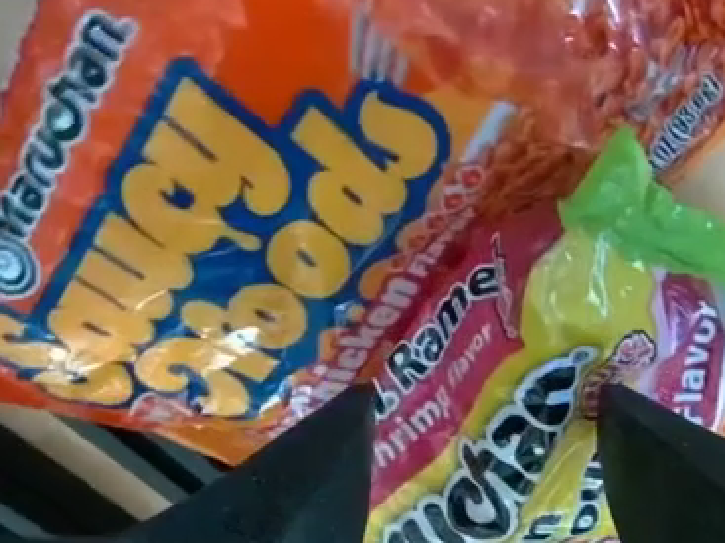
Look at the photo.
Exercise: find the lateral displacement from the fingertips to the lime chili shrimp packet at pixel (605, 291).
0.7 inches to the right, more or less.
